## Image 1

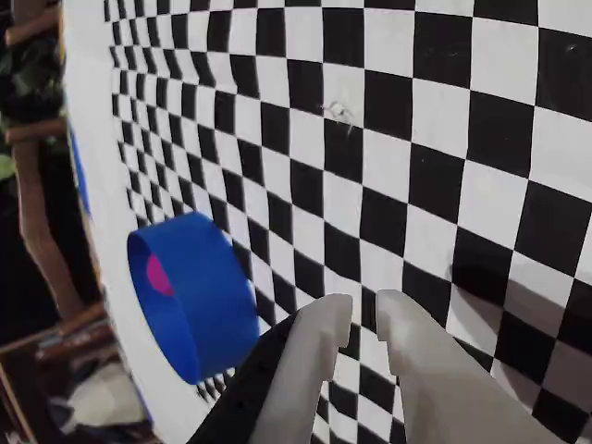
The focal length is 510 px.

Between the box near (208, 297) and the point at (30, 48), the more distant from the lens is the point at (30, 48).
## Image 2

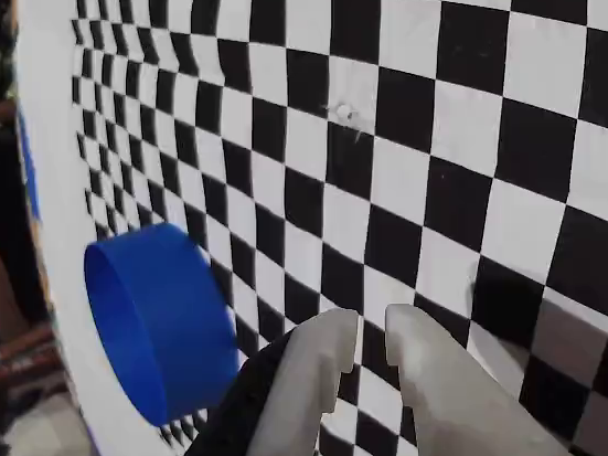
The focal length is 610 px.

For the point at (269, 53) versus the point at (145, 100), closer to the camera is the point at (269, 53).
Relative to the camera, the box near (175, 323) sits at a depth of twenty-five centimetres.
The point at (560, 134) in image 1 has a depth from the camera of eleven centimetres.
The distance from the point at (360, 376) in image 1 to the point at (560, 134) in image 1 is fourteen centimetres.
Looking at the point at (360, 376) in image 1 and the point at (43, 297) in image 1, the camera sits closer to the point at (360, 376) in image 1.
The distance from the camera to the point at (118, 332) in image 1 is sixty-five centimetres.
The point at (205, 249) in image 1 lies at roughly twenty-six centimetres from the camera.
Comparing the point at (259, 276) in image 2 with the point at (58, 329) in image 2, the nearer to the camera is the point at (259, 276) in image 2.
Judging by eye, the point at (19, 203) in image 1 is seventy-one centimetres from the camera.
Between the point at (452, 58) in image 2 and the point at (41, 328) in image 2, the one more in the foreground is the point at (452, 58) in image 2.
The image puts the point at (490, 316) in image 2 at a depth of fifteen centimetres.
